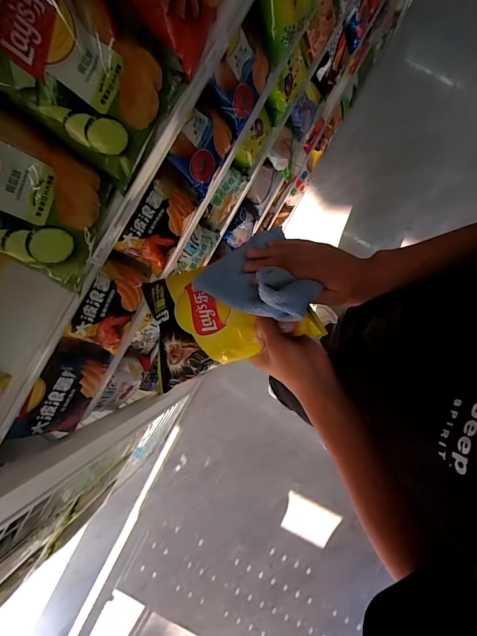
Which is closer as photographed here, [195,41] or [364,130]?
[195,41]

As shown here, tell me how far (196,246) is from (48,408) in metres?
0.411

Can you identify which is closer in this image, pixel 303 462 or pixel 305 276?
pixel 305 276

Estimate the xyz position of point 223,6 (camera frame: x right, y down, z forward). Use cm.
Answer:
(-1.5, -37.9, 40.0)

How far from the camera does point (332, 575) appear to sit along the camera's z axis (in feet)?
4.817

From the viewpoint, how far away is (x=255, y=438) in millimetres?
1543

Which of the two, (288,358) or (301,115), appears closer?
(288,358)

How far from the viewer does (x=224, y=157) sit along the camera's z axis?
62.2cm

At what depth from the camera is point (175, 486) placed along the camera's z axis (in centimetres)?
154.8

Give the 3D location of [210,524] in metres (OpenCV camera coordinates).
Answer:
(-0.108, 0.907, 1.532)

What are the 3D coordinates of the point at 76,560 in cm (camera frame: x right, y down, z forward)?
(-69.1, 106.3, 160.3)

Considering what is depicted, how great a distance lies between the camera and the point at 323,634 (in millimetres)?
1460

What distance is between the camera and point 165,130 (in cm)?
43.0

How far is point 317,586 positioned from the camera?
146.8 cm

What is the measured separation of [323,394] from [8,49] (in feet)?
1.480

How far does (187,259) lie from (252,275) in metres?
0.370

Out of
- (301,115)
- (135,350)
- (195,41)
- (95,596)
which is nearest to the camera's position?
(195,41)

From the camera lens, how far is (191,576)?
153.7 centimetres

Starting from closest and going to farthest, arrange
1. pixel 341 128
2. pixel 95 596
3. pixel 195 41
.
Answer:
pixel 195 41, pixel 341 128, pixel 95 596

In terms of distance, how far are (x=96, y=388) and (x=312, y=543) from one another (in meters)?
1.350

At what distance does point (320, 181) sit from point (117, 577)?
199.7 cm

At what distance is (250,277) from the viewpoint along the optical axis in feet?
1.396

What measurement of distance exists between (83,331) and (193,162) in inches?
12.97
